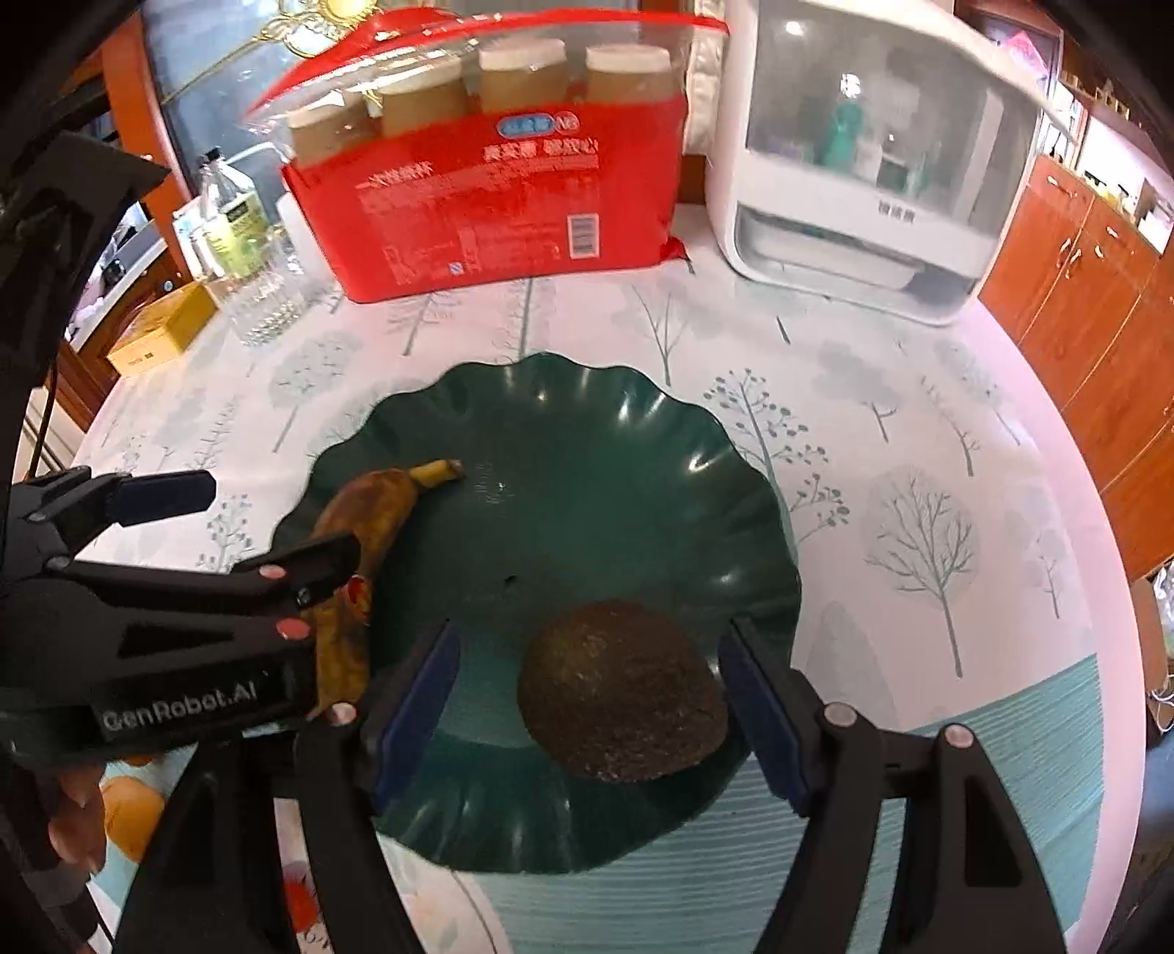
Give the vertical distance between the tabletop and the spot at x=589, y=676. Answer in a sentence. Measured up from the tabletop, the spot at x=589, y=676 is at 5.7 centimetres.
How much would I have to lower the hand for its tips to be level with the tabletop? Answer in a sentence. The fingertips are 5.8 centimetres off the tabletop.
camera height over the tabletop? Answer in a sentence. The lens's height over the tabletop is 18.8 centimetres.
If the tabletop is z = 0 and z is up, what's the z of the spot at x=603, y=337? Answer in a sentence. The spot at x=603, y=337 is 0.0 centimetres above the tabletop.
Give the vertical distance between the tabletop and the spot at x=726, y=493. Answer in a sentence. Measured up from the tabletop, the spot at x=726, y=493 is at 2.2 centimetres.
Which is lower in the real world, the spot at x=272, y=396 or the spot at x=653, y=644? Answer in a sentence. Of the spot at x=272, y=396 and the spot at x=653, y=644, the spot at x=272, y=396 is lower.
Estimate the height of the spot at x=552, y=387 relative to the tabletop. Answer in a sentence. The spot at x=552, y=387 is 2.1 centimetres above the tabletop.
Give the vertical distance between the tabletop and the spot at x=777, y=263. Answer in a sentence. The spot at x=777, y=263 is 1.7 centimetres above the tabletop.
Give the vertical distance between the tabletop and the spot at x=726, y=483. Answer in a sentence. The spot at x=726, y=483 is 2.3 centimetres above the tabletop.
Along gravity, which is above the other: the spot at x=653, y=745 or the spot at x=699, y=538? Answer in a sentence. The one that's higher is the spot at x=653, y=745.
